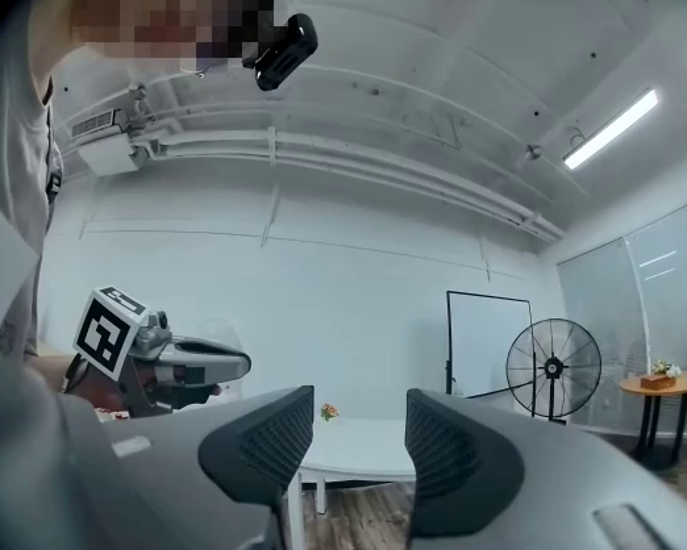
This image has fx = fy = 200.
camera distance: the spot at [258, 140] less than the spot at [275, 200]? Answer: yes
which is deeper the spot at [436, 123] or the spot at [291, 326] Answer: spot at [436, 123]
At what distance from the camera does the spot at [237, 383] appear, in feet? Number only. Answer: 4.3
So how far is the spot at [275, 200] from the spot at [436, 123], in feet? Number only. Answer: 6.6
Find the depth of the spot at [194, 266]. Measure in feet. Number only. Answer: 5.2
